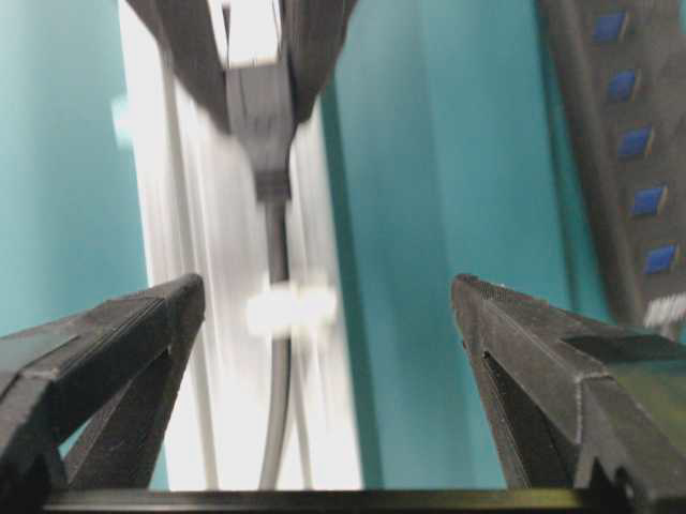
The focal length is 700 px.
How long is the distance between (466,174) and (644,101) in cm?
6.8

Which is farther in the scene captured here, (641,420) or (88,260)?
(88,260)

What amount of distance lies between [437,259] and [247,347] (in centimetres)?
7.9

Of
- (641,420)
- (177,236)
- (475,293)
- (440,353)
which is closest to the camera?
(641,420)

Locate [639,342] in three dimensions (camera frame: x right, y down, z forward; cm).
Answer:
(4.2, 1.1, 9.8)

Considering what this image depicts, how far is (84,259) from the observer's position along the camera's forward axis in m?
0.244

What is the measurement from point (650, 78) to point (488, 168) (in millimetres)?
65

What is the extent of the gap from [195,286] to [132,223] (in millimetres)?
110

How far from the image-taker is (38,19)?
0.248 metres

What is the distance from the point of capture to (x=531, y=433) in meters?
0.120

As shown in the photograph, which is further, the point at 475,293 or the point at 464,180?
the point at 464,180

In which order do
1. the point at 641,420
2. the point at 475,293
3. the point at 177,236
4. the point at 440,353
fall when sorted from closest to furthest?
the point at 641,420, the point at 475,293, the point at 177,236, the point at 440,353

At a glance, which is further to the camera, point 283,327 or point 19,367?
point 283,327

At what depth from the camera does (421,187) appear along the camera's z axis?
0.261 m

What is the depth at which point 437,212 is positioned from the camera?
26.1 cm

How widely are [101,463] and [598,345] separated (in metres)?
0.078

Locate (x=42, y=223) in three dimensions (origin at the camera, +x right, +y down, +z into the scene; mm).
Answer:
(-104, -15, 243)

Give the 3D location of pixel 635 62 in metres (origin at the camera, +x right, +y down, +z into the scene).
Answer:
(0.108, -0.074, 0.253)

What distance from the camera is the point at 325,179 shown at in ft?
0.764

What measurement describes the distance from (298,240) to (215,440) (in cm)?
7.2

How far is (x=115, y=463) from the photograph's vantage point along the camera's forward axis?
11.2 centimetres

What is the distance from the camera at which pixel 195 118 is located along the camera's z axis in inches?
9.03

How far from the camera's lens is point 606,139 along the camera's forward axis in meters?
0.251
